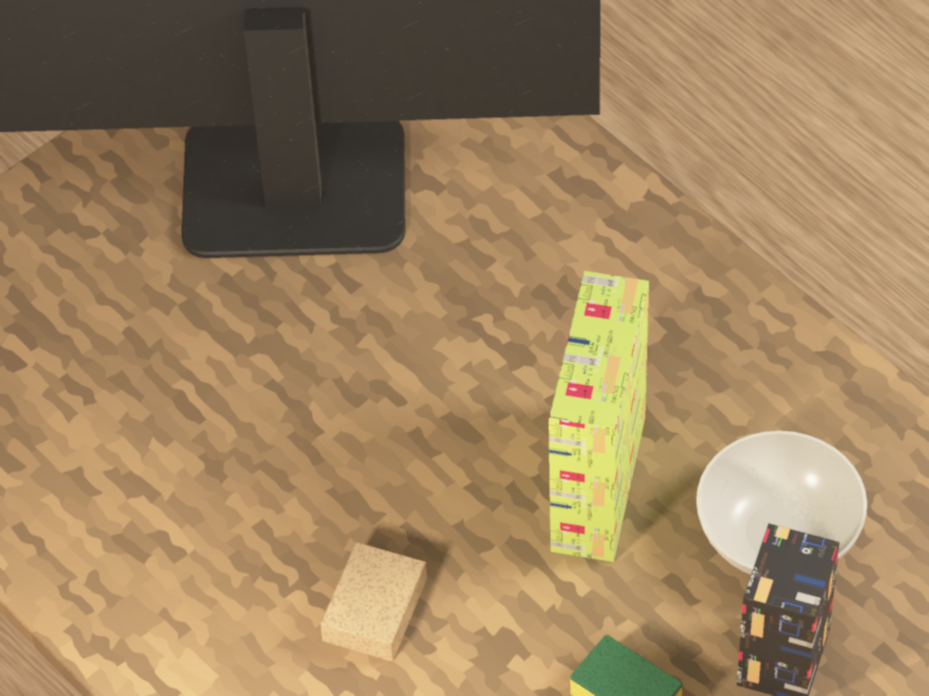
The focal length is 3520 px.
the spot at (762,553) depth (from camera)	3.05 m
true distance the box at pixel (787,612) to the bowl at pixel (778,494)	0.26 m
depth of the box at pixel (787,612)	3.02 m
camera range to the bowl at pixel (778,494)	3.26 m
the spot at (472,420) depth estimate	3.33 m
the spot at (123,316) camera range	3.41 m
larger camera distance the spot at (48,134) or the spot at (459,439)	the spot at (48,134)
